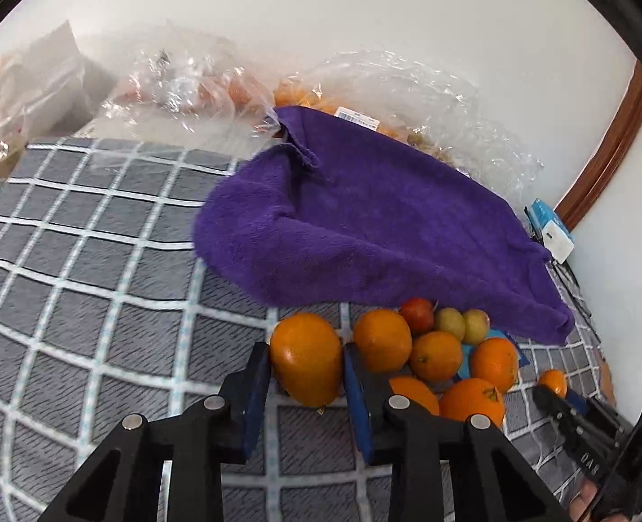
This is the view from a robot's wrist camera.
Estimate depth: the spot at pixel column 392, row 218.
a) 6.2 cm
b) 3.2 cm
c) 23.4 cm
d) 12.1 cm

c) 23.4 cm

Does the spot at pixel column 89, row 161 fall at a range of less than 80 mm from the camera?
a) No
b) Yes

a) No

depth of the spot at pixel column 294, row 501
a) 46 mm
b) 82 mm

b) 82 mm

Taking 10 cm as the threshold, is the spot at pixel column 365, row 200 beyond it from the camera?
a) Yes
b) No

a) Yes

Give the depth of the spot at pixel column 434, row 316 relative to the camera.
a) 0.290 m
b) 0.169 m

b) 0.169 m

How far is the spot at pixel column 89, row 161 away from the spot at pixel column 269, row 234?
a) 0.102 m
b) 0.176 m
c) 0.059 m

b) 0.176 m

